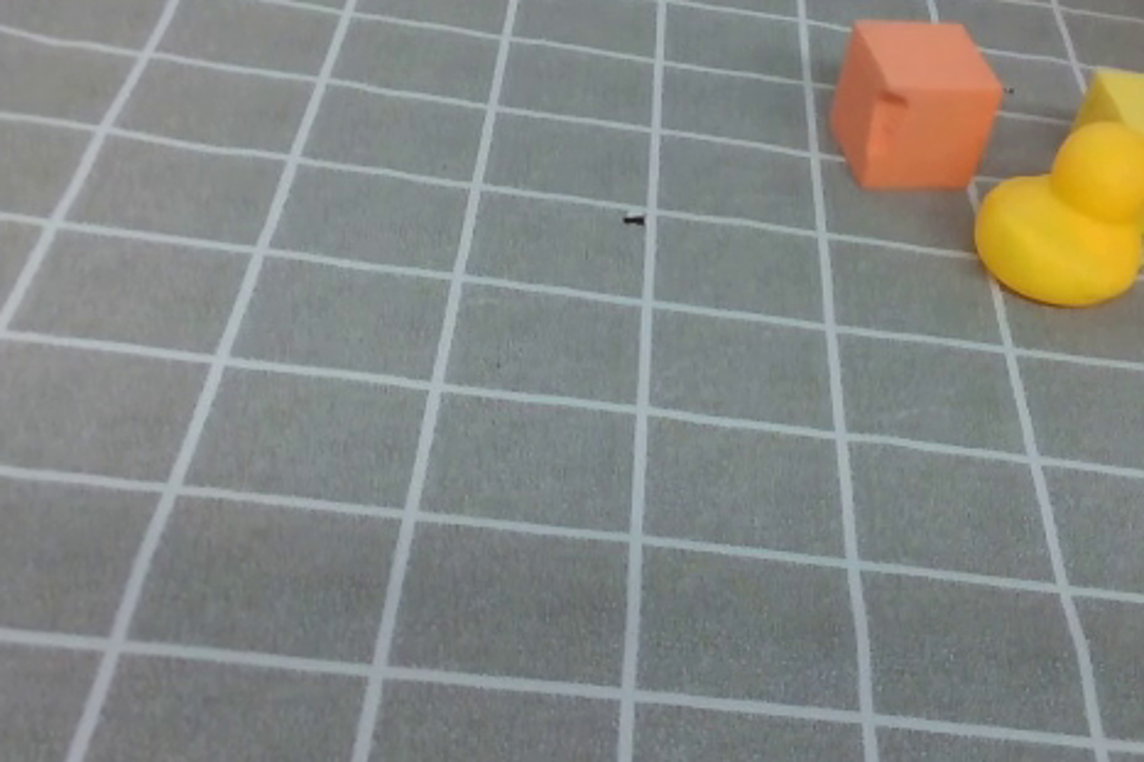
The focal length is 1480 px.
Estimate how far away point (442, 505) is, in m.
0.33
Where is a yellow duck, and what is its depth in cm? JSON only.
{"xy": [1057, 236], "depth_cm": 42.1}
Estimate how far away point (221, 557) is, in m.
0.31
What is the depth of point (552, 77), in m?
0.47
